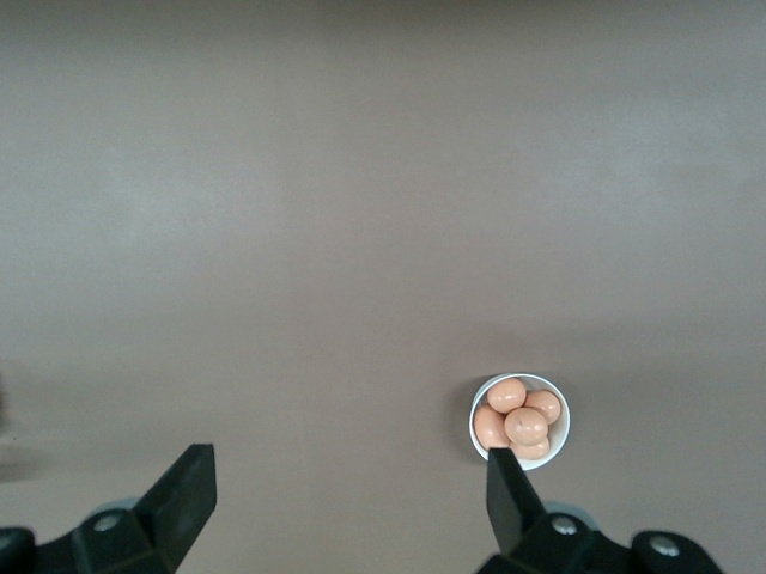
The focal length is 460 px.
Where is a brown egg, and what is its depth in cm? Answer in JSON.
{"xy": [543, 401], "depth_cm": 54.3}
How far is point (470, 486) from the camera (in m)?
0.595
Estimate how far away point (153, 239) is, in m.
0.558
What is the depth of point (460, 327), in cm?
57.4
